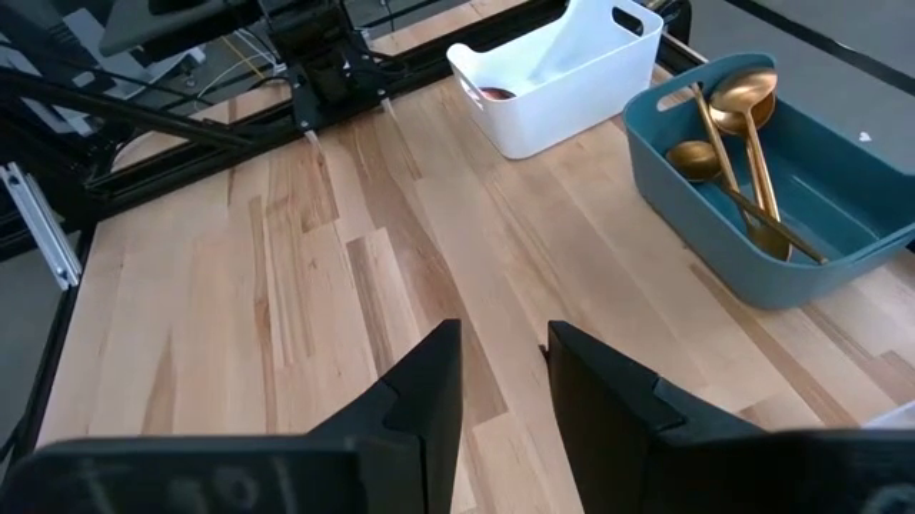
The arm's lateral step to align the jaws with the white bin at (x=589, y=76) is 4.2 inches right.
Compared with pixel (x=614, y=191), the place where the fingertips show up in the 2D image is lower.
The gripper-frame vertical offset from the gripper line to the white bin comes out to 2.4 inches up.
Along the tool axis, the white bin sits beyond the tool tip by 15.1 inches.
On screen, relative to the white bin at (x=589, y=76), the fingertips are lower.
